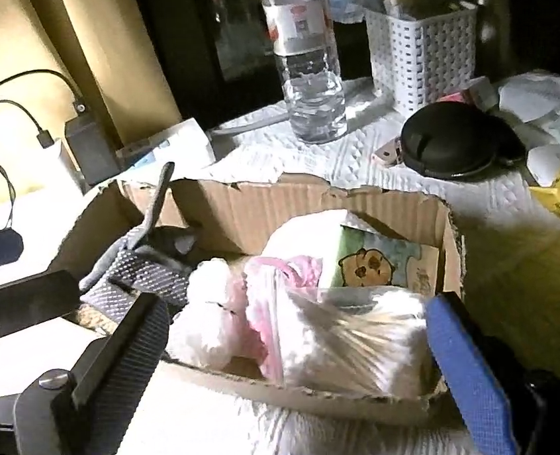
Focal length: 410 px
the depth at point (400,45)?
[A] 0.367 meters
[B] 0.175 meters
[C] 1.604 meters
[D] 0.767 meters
[A]
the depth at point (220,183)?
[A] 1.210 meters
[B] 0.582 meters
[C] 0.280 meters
[C]
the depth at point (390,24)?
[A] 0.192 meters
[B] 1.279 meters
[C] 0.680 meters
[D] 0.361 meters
[D]
